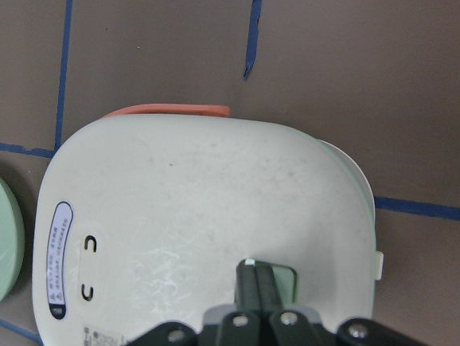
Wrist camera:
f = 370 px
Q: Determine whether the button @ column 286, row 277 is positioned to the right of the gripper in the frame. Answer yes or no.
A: Yes.
